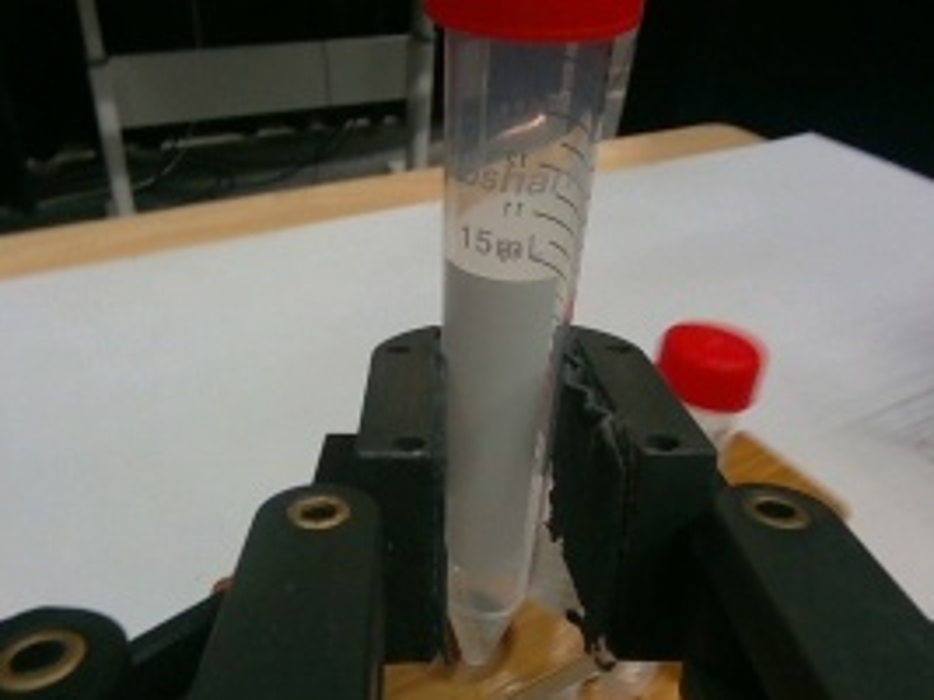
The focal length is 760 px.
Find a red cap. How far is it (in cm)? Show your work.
Pixel: (711, 358)
Edge pixels: (659, 354), (758, 379)
Span in the image = sqrt((758 - 659)**2 + (379 - 354)**2) = 102 px
Real span ~ 1.9 cm
Distance from the camera = focal length * real span / span in the image = 760 * 1.9 / 102 = 14.2 cm
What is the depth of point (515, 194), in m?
0.076
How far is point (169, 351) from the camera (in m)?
0.363
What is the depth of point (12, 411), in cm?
32.2
